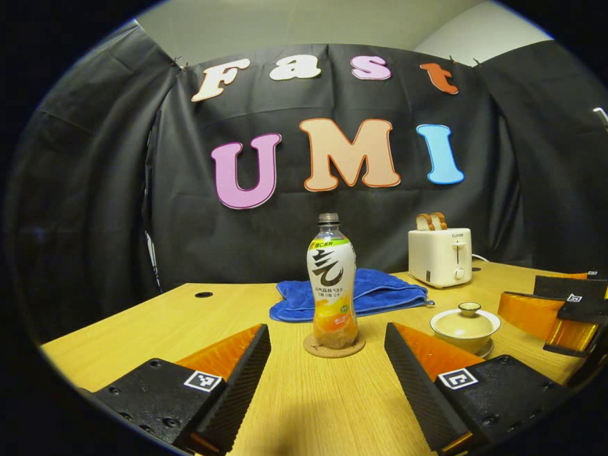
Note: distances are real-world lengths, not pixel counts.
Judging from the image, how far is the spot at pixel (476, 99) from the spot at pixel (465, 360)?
~152.2cm.
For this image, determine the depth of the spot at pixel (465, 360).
~6.9cm.
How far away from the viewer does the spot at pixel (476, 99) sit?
~79.9cm.
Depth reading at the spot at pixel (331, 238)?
~29.0cm.
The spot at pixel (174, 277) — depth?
~90.0cm.
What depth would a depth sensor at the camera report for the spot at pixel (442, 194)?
~82.7cm.
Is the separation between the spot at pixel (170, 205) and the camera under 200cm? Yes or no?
Yes.
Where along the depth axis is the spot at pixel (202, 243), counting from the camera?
~91.4cm.
